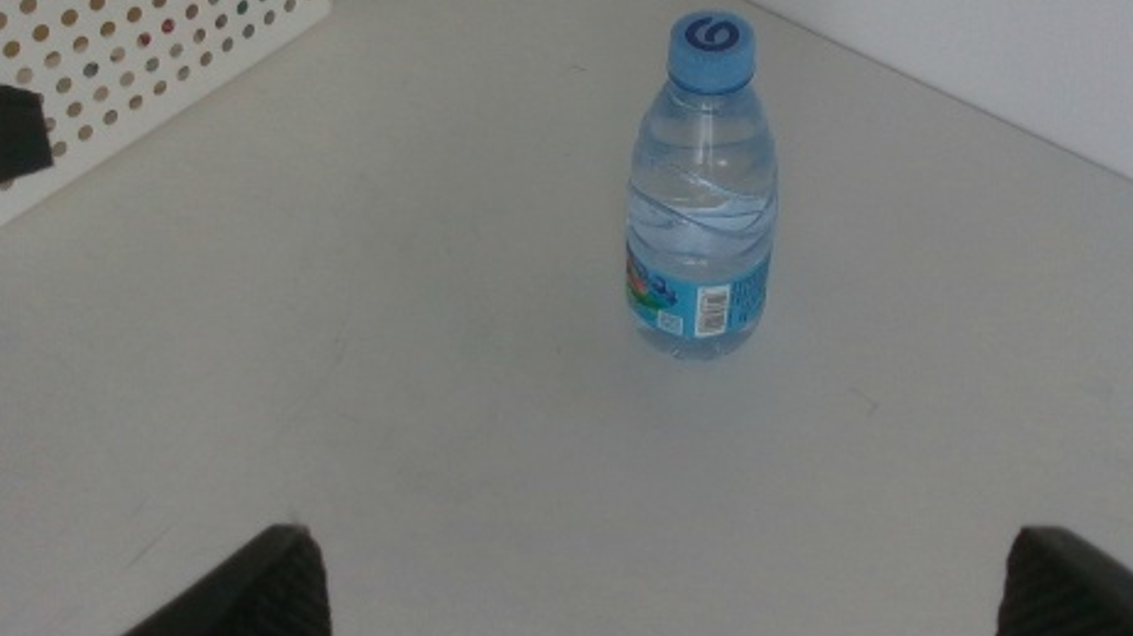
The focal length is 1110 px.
Question: Jaw opening for the blue cap, in centimeters?
Answer: 3.1

Question: Work out how far the label @ (693, 309) is from the camera's viewpoint. [centimeters]
Answer: 47.8

Question: Measured side to side, is the bottle larger than 3 cm? Yes or no?
Answer: Yes.

